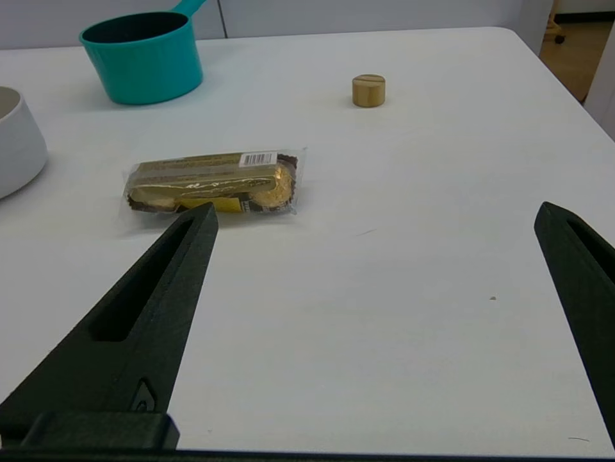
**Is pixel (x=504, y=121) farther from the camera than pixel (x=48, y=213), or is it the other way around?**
pixel (x=504, y=121)

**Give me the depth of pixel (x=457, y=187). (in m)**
0.303

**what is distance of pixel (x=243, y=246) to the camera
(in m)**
0.276

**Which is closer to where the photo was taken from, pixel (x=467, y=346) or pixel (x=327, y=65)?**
pixel (x=467, y=346)

